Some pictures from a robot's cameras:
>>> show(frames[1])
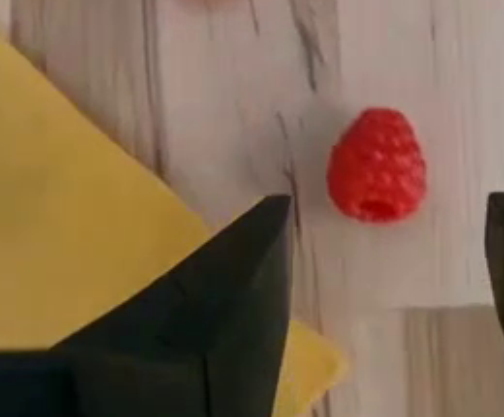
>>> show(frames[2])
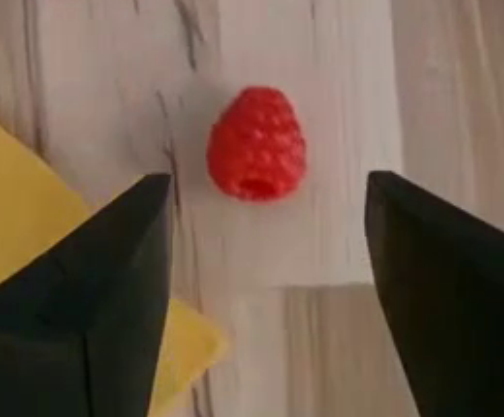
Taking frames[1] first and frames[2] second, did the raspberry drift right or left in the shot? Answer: Left.
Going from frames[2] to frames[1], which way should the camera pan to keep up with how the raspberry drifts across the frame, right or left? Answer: Right.
